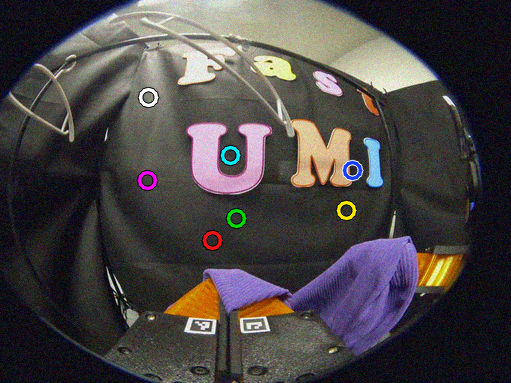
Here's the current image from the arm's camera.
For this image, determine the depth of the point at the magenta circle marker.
Roughly 481 mm.
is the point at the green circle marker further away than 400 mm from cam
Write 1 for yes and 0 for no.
1
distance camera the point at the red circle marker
531 mm from the camera.
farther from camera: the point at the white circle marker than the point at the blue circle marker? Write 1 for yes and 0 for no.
0
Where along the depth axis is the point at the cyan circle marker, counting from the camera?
It's 574 mm away.
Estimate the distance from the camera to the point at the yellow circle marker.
About 656 mm from the camera.
